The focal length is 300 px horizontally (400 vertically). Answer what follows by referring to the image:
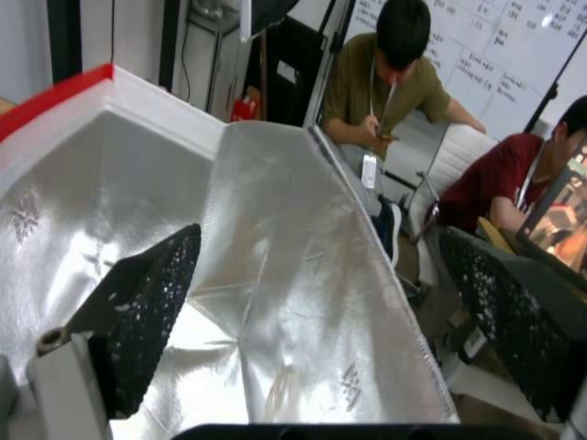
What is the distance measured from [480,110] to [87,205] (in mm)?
2623

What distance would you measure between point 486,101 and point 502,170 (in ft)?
3.797

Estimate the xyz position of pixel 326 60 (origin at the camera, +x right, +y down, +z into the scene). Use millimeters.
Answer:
(257, -930, 2290)

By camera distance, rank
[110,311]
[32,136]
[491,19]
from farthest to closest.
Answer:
[491,19]
[32,136]
[110,311]

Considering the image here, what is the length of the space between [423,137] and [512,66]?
1024mm

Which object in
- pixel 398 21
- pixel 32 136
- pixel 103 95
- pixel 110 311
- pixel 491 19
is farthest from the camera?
pixel 491 19

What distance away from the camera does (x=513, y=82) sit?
7.029 ft

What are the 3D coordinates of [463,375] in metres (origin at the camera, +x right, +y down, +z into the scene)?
(0.714, 0.489, 1.229)

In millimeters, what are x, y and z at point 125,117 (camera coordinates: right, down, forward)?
(-142, -65, 249)

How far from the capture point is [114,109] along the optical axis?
0.799ft

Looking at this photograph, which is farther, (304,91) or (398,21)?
(304,91)

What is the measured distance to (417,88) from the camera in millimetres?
1381

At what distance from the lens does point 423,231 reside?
5.210 ft

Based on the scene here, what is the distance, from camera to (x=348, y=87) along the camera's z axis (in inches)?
54.95

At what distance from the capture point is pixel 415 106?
4.744ft

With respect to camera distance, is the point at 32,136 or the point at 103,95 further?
the point at 103,95

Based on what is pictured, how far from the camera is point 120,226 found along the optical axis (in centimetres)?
30.8

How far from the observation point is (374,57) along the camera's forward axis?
4.384 ft

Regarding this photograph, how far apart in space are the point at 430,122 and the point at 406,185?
0.318m

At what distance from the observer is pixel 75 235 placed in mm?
261

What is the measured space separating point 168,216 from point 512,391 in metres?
1.544

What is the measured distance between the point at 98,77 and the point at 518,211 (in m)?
1.465

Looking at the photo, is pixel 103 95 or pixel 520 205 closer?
pixel 103 95
